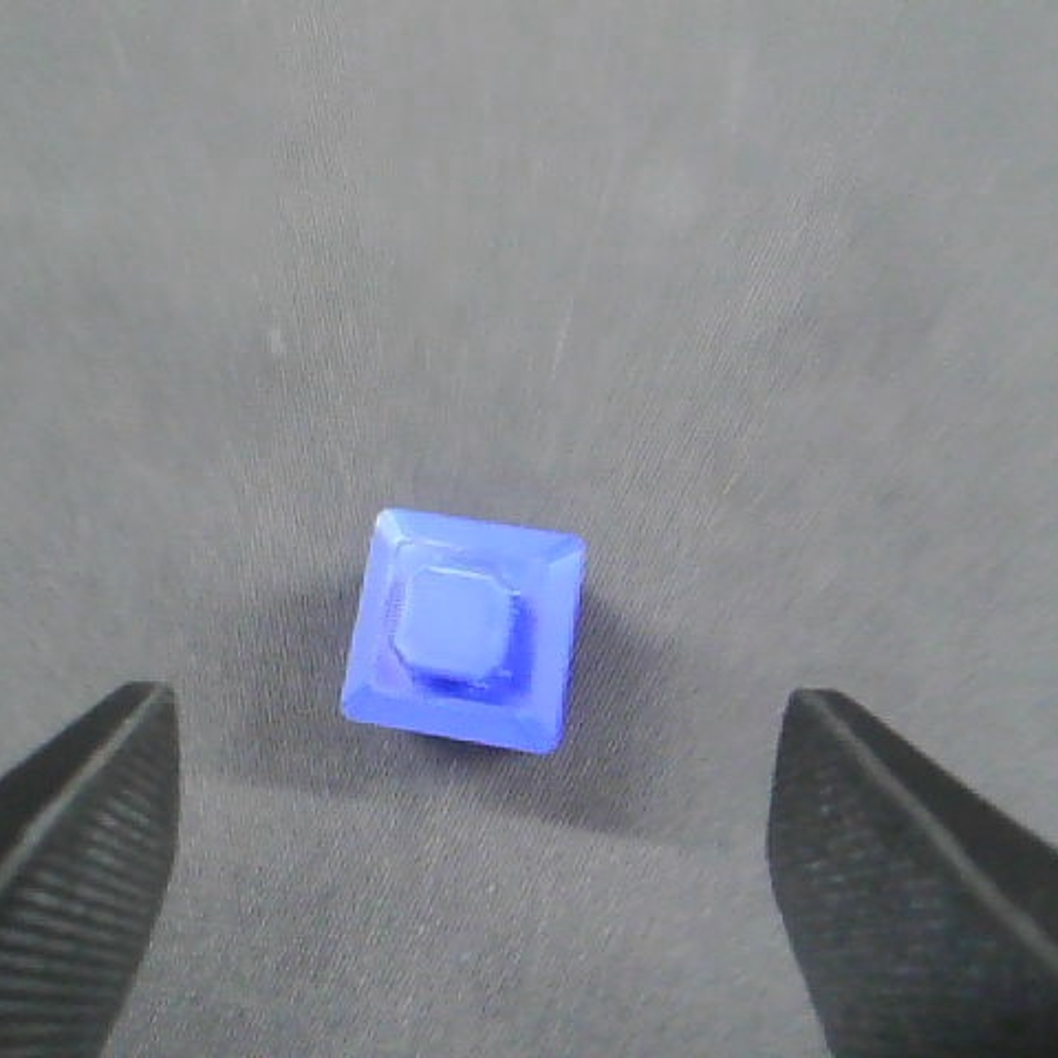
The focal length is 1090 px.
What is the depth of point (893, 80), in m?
0.32
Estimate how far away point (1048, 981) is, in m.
0.07
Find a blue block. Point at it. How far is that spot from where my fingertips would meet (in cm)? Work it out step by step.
Where the fingertips would meet: at (487, 766), depth ~ 12.0 cm
Blue block: at (468, 611), depth ~ 21.1 cm
Forward = object depth - fingertip depth = 21.1 - 12.0 = 9.1 cm
Right of the fingertips ~ -0.4 cm
Down from the fingertips ~ -0.7 cm
Total distance = sqrt(forward**2 + right**2 + down**2) = sqrt(9.1**2 + (-0.4)**2 + (-0.7)**2) = 9.1 cm
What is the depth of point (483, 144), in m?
0.33
